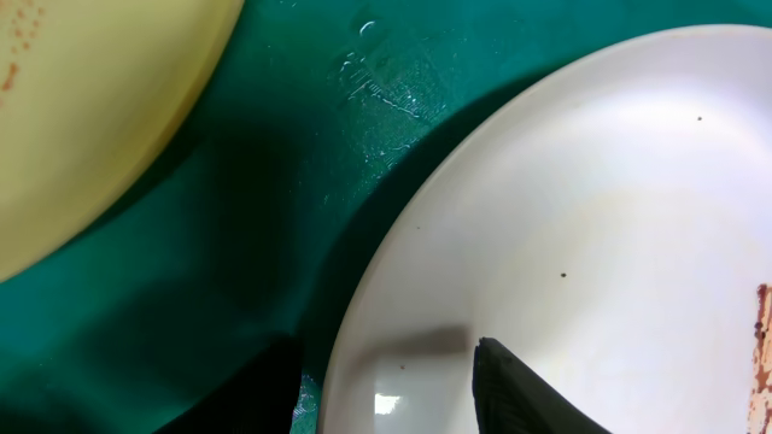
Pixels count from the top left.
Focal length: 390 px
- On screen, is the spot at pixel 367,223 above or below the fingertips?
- In the camera image, the spot at pixel 367,223 is above the fingertips.
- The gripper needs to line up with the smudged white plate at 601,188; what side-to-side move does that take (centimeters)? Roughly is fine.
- Estimate: 6 cm right.
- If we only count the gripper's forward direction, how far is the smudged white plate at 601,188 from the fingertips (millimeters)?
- Close to 25 mm.
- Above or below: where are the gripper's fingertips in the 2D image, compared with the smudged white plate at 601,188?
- In the 2D image, the gripper's fingertips are below the smudged white plate at 601,188.
